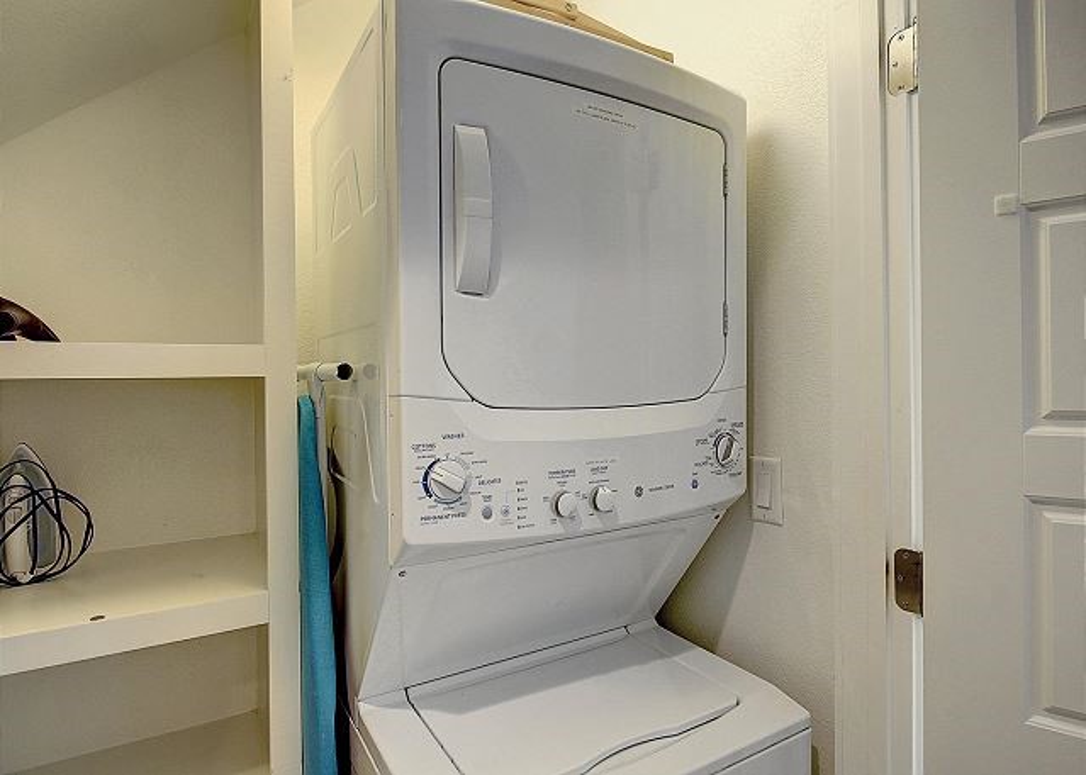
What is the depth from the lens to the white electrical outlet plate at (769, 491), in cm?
146.7
